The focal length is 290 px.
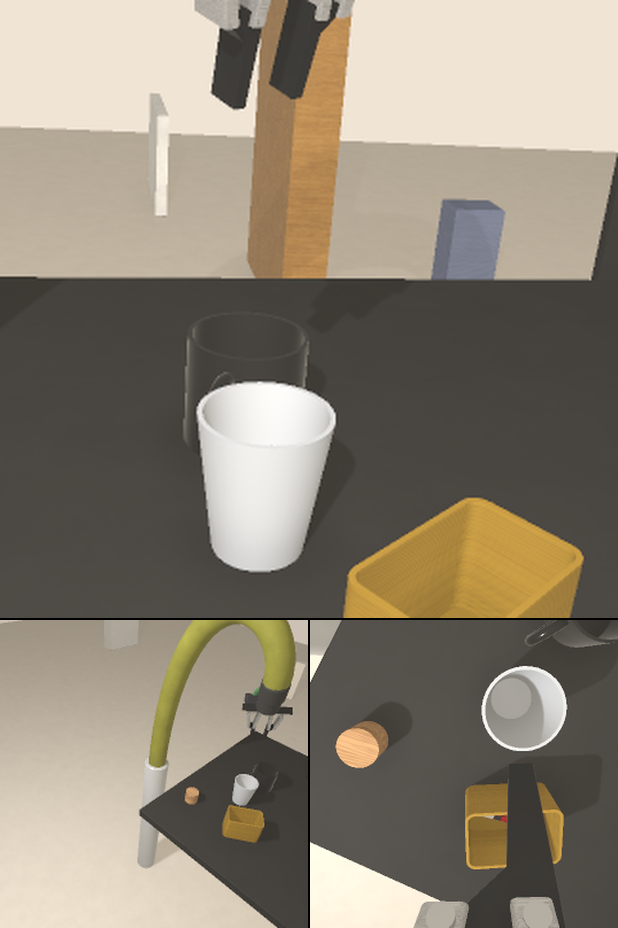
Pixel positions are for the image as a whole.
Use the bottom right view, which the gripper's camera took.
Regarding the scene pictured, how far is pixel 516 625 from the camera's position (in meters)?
0.296

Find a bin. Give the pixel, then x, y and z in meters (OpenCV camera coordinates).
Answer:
(494, 831), at (0.043, 0.071, 0.388)

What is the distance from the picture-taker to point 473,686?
0.322 meters

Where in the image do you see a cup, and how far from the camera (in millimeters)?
(524, 708), 327 millimeters

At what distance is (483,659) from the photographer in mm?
311

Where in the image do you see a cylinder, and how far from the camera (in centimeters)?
[362, 744], 31.2 centimeters

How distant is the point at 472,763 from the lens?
14.11 inches

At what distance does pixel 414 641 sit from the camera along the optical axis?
1.002 ft

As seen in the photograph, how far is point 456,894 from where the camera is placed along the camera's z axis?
0.433 m

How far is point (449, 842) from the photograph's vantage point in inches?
15.80
